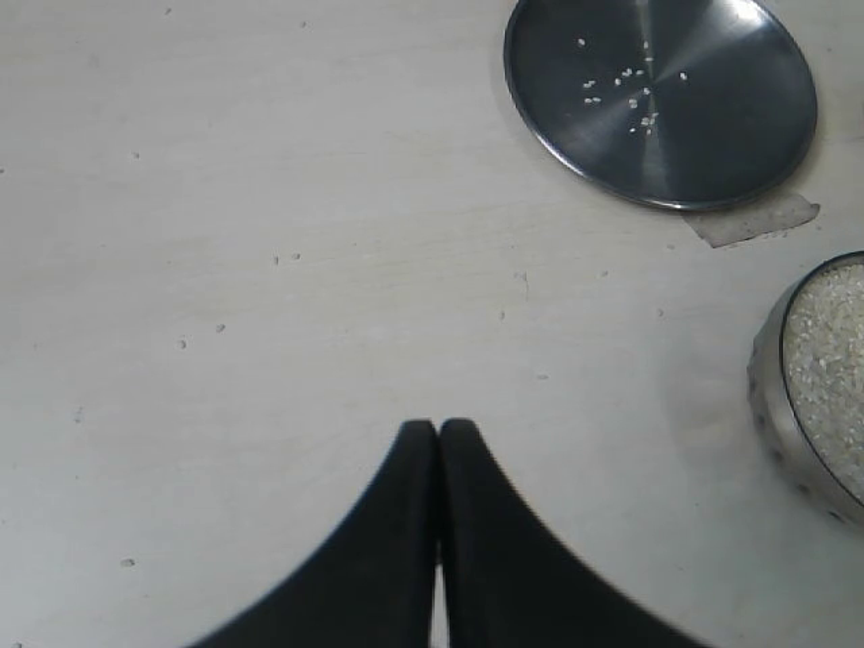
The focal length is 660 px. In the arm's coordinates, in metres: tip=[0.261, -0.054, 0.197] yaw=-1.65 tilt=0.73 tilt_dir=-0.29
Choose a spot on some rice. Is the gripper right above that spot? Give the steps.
Rice: pixel (824, 336)
Going straight down, the gripper lands at: (351, 513)
Gap right in the image ~ 0.217 m
Gap up in the image ~ 0.081 m
Image right, in the arm's axes = (cos(yaw), sin(yaw)) = (cos(-1.65), sin(-1.65)) = (-0.079, -0.997)
Image up, in the arm's axes = (-sin(yaw), cos(yaw)) = (0.997, -0.079)
Move = gap right * image right + gap up * image up = 0.217 * (-0.079, -0.997) + 0.081 * (0.997, -0.079) = (0.064, -0.223) m
Goal = tip + move = (0.261, -0.054) + (0.064, -0.223) = (0.325, -0.277) m
Distance to move = sqrt(0.064**2 + (-0.223)**2) = 0.232 m
Lined up (within 0.02 m)? 0.232 >= 0.02, so no
